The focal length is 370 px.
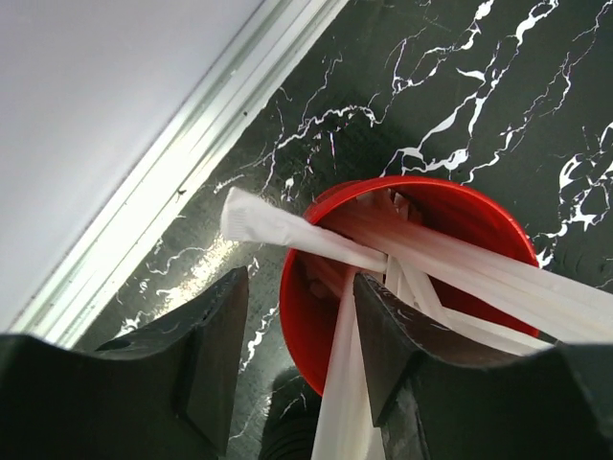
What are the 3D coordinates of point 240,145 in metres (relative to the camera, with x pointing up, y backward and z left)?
(0.069, -0.292, 0.052)

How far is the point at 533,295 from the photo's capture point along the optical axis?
0.446ft

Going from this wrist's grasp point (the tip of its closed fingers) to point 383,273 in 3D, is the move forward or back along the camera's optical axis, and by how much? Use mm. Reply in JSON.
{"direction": "forward", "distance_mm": 54}

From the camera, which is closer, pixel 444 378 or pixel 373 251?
pixel 444 378

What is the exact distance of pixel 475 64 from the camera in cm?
28.2

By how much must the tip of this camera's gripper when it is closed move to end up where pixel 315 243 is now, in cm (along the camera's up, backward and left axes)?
(1.6, 1.4, -0.5)

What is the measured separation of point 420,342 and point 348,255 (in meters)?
0.084

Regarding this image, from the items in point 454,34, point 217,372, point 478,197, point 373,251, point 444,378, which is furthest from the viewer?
point 454,34

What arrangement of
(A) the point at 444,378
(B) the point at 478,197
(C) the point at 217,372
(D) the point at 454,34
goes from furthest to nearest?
(D) the point at 454,34, (B) the point at 478,197, (C) the point at 217,372, (A) the point at 444,378

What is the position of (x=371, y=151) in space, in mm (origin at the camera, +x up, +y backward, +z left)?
(64, -291, -49)

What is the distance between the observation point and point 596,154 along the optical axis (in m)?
0.288

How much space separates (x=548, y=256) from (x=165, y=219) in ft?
1.020

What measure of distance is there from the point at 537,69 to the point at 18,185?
0.373 meters

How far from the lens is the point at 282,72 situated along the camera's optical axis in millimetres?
290

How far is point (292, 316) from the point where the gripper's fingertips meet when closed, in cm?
2.5

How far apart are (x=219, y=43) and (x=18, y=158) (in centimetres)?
18.1

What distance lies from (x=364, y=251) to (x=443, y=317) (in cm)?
4.7

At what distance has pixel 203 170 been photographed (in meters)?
0.303

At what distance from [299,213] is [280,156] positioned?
4.7 centimetres

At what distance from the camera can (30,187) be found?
0.242 metres

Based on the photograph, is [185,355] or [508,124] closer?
[185,355]

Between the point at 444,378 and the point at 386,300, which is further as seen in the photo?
the point at 386,300

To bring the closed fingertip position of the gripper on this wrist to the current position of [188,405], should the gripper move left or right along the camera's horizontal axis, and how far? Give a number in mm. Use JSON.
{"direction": "left", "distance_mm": 22}

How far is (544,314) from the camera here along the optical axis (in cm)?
13.0

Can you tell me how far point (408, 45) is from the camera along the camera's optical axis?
281 millimetres

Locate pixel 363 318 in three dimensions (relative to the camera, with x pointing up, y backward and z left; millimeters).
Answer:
(-30, -132, -20)

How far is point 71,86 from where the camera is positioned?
8.19 inches
